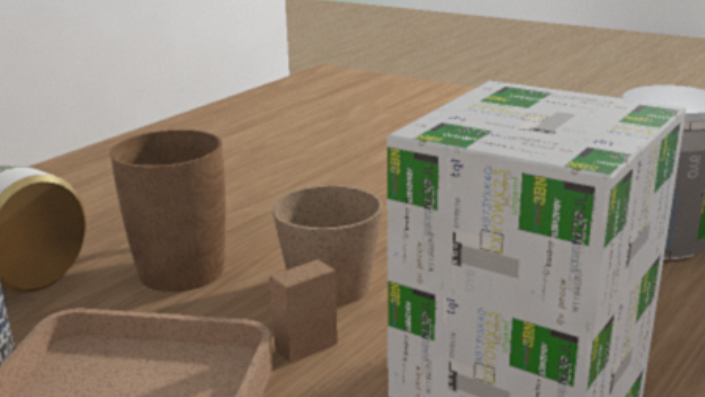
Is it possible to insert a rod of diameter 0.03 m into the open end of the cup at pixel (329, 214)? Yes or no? yes
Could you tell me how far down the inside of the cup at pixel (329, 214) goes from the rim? 0.06 m
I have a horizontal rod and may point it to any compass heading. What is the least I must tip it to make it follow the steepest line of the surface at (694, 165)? 90°
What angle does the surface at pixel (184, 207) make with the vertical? 3°
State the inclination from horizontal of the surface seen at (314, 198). 82°
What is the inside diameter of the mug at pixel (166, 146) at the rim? 0.07 m
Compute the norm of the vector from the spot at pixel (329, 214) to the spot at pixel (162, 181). 0.12 m
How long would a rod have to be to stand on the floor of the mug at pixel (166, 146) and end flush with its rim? 0.09 m
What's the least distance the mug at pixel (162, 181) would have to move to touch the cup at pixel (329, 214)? 0.04 m
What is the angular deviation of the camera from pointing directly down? 67°
